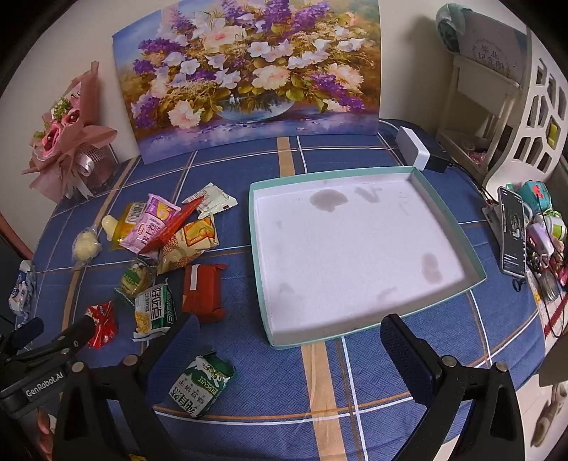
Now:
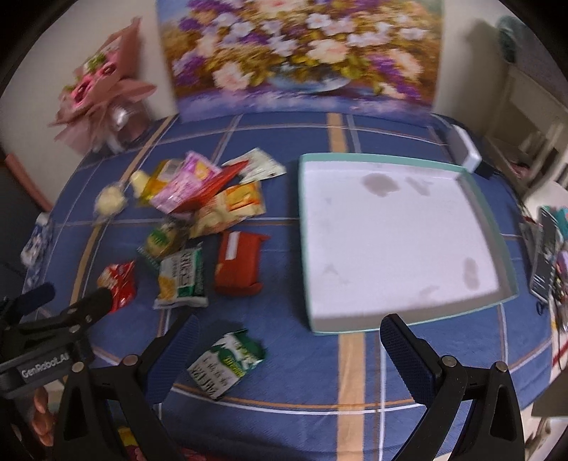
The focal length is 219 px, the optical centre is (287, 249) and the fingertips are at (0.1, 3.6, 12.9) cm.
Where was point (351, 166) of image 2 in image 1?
[299, 187]
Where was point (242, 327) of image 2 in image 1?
[211, 350]
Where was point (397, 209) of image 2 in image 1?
[347, 220]
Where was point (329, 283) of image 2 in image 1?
[285, 301]
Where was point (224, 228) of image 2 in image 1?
[186, 262]
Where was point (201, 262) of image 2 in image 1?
[169, 295]
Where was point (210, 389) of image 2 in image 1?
[190, 408]
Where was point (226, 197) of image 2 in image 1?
[185, 234]
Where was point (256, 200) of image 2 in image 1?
[211, 233]
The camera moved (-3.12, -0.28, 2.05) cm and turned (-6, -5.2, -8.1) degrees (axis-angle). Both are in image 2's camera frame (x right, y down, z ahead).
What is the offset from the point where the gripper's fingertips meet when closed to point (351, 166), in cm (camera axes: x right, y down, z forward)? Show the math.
Same point in image 1: (299, 187)
Lens distortion: too large to triangulate
Depth ≈ 29.4 cm
Right of the camera ≈ 9.3 cm
Down from the camera ≈ -12.1 cm
Offset = (right, down, depth) − fingertips = (9.3, -12.1, 29.4) − (0.1, 3.6, 12.9) = (9.2, -15.7, 16.5) cm
Between the fingers? no
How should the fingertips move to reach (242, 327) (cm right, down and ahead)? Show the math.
Same point in image 1: (211, 350)
Lens distortion: too large to triangulate
Depth ≈ 21.5 cm
Right of the camera ≈ -4.7 cm
Down from the camera ≈ 8.3 cm
Offset = (right, down, depth) − fingertips = (-4.7, 8.3, 21.5) − (0.1, 3.6, 12.9) = (-4.8, 4.7, 8.6) cm
Between the fingers? no
